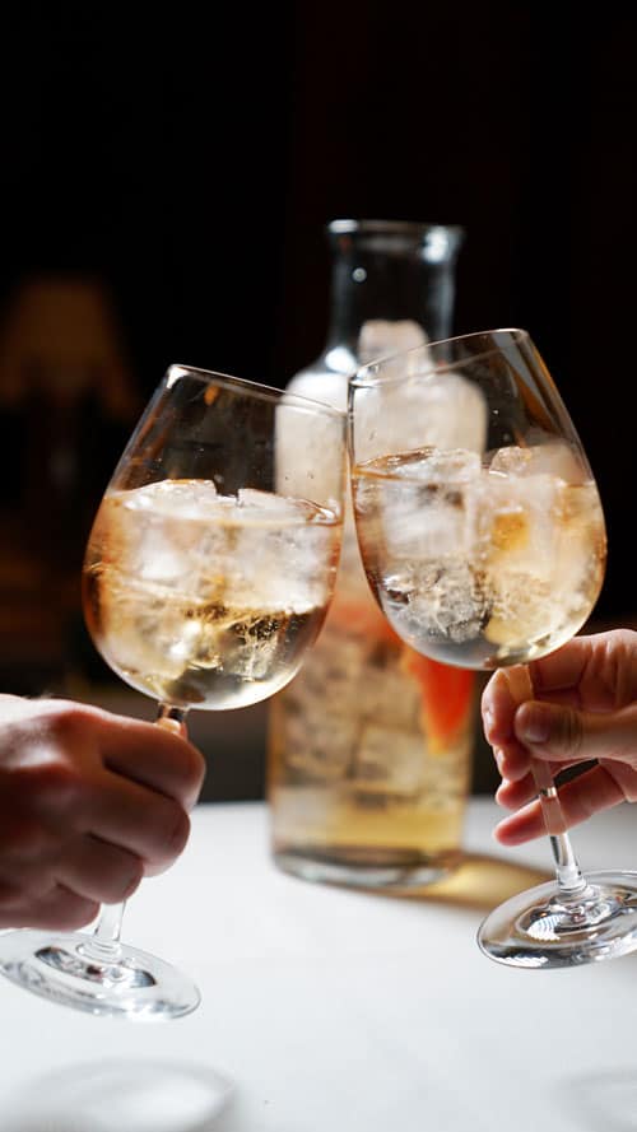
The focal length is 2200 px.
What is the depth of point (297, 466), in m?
0.752
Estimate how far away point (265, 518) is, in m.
0.744
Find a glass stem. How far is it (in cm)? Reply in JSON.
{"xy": [115, 912], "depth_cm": 75.2}
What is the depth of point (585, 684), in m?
0.846
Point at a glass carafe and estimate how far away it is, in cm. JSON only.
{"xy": [359, 669], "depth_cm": 94.8}
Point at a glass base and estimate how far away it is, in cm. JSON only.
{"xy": [366, 866], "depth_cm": 95.2}
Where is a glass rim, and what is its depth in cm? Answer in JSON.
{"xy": [424, 348], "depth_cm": 76.1}
